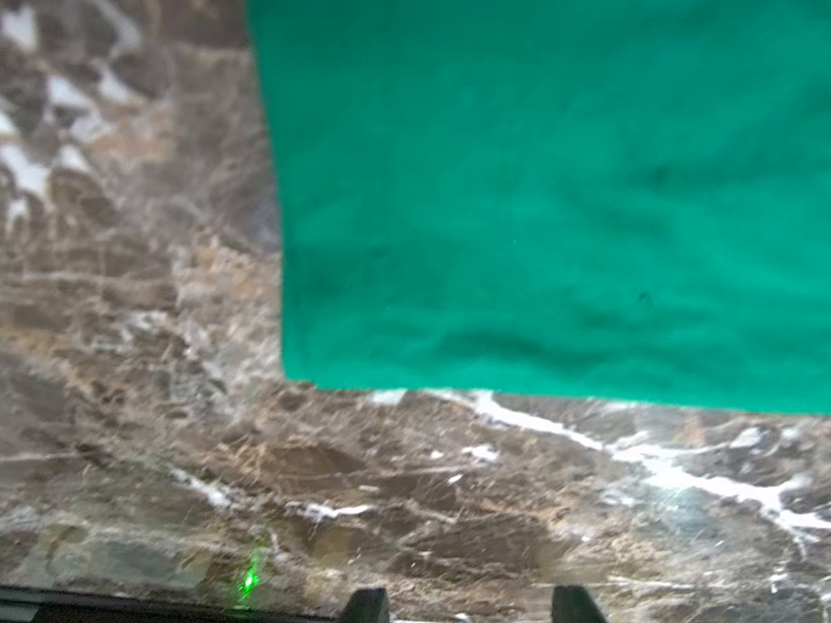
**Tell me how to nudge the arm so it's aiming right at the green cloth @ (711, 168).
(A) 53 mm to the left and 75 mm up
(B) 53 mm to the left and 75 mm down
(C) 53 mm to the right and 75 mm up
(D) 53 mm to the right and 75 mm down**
C

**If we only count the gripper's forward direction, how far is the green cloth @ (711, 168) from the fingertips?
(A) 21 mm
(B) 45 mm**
B

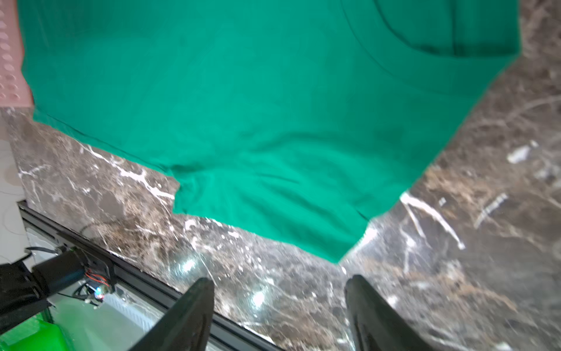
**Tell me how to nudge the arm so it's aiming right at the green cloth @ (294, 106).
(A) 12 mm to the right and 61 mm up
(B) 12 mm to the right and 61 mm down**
A

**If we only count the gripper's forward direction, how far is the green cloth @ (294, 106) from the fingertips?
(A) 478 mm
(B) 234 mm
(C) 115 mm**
C

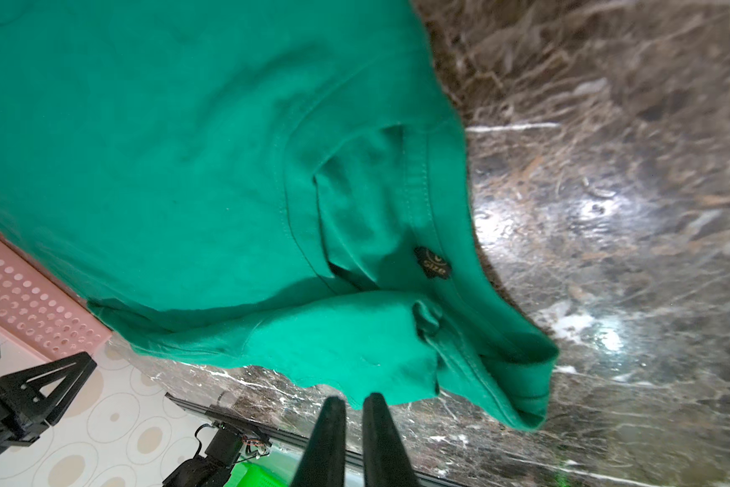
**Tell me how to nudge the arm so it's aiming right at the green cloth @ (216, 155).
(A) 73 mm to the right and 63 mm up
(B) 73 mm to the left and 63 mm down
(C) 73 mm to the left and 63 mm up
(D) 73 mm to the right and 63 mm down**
C

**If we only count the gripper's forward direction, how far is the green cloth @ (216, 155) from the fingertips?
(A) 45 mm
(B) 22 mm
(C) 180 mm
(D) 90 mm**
D

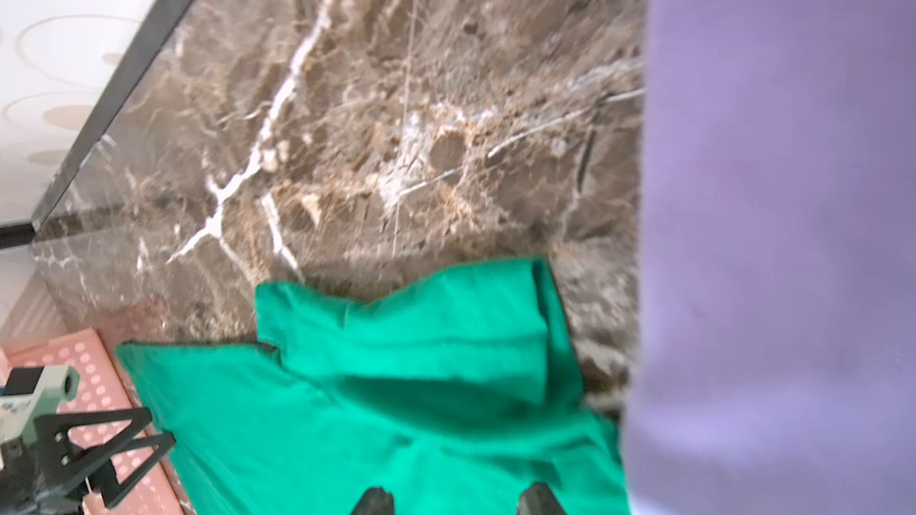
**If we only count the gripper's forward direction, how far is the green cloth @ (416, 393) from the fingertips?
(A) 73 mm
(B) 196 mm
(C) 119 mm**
A

